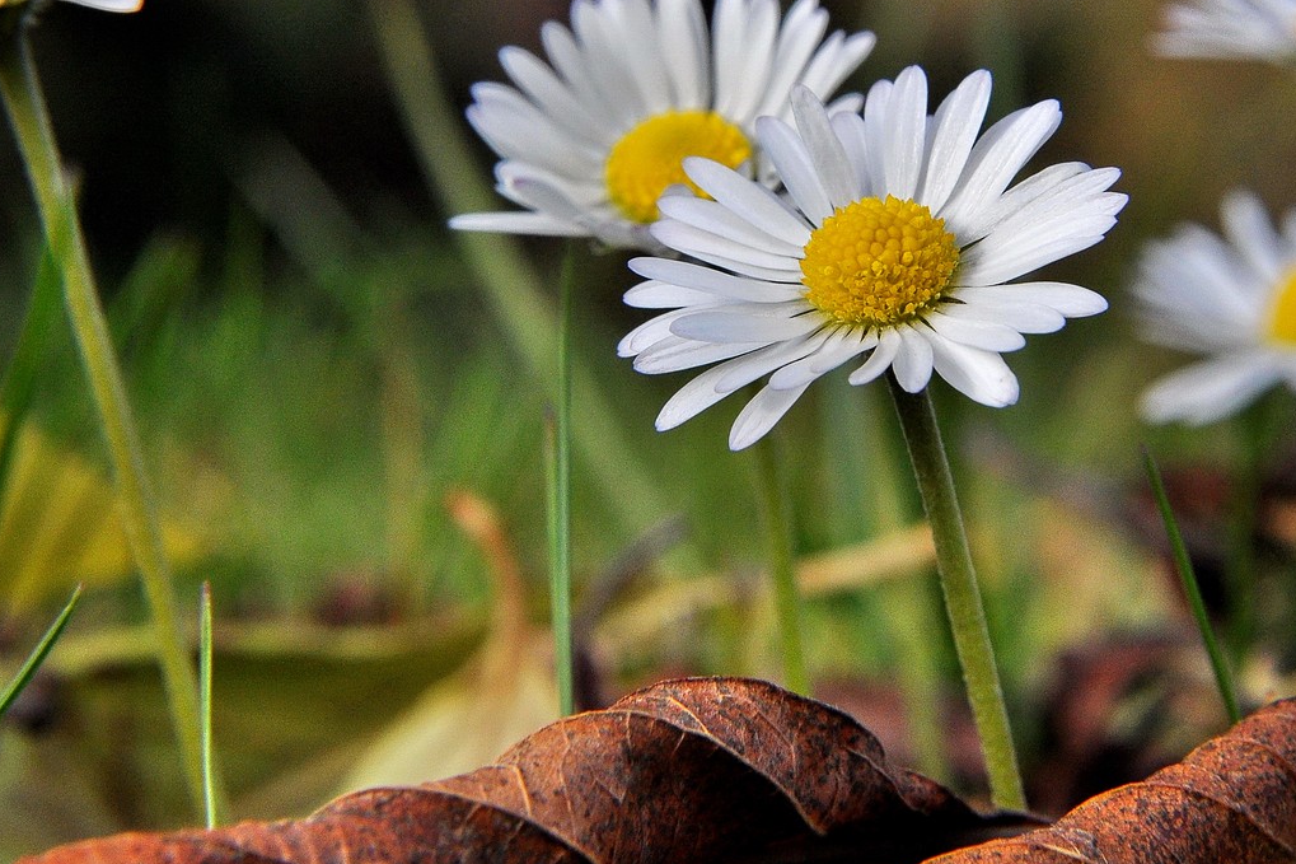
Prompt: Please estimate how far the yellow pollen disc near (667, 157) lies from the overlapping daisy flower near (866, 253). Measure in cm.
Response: 2 centimeters.

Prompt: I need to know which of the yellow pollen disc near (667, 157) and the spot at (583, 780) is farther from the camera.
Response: The yellow pollen disc near (667, 157).

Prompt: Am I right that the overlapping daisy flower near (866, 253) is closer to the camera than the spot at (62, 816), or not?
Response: Yep.

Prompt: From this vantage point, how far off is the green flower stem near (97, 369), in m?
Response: 0.13 meters.

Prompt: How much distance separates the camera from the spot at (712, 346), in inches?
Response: 4 inches.

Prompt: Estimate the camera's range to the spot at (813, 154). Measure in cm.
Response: 11 centimeters.

